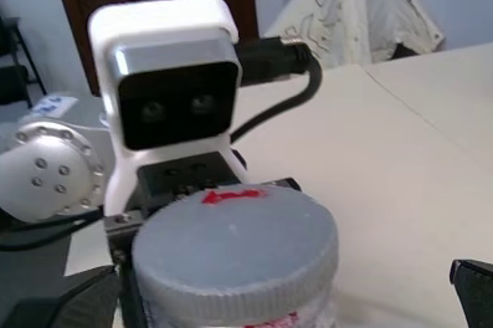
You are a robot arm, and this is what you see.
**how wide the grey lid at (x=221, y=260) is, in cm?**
roughly 4.7 centimetres

